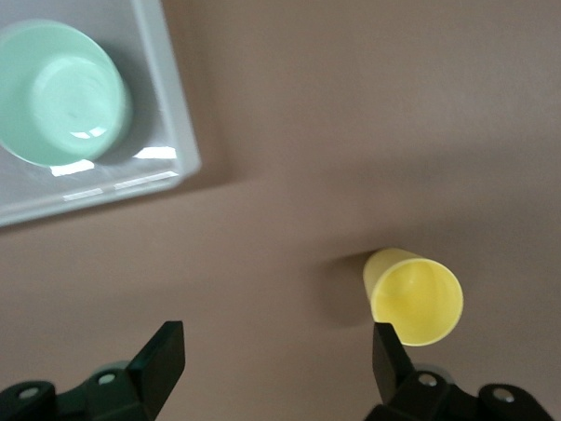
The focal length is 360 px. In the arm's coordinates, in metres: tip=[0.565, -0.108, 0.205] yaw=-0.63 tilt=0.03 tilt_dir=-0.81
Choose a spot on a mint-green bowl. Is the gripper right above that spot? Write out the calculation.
Mint-green bowl: pixel (65, 100)
Where the gripper would land: (284, 252)
Offset right in the picture ≈ -0.209 m
Offset up in the picture ≈ 0.156 m
Picture right, in the arm's axes = (cos(yaw), sin(yaw)) = (cos(-0.63), sin(-0.63)) = (0.808, -0.589)
Picture up, in the arm's axes = (-sin(yaw), cos(yaw)) = (0.589, 0.808)
Move = offset right × picture right + offset up × picture up = -0.209 × (0.808, -0.589) + 0.156 × (0.589, 0.808) = (-0.077, 0.249) m
Target = tip + move = (0.565, -0.108) + (-0.077, 0.249) = (0.488, 0.141) m
Length of the move = √((-0.077)² + 0.249²) = 0.261 m
Lined up (within 0.02 m)? 0.261 ≥ 0.02, so no
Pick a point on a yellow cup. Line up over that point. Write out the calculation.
Yellow cup: pixel (414, 294)
Where the gripper would land: (284, 252)
Offset right in the picture ≈ 0.127 m
Offset up in the picture ≈ -0.040 m
Picture right, in the arm's axes = (cos(yaw), sin(yaw)) = (cos(-0.63), sin(-0.63)) = (0.808, -0.589)
Picture up, in the arm's axes = (-sin(yaw), cos(yaw)) = (0.589, 0.808)
Move = offset right × picture right + offset up × picture up = 0.127 × (0.808, -0.589) + (-0.040) × (0.589, 0.808) = (0.079, -0.107) m
Target = tip + move = (0.565, -0.108) + (0.079, -0.107) = (0.644, -0.215) m
Length of the move = √(0.079² + (-0.107)²) = 0.133 m
Lined up before the move (within 0.02 m)? 0.133 ≥ 0.02, so no
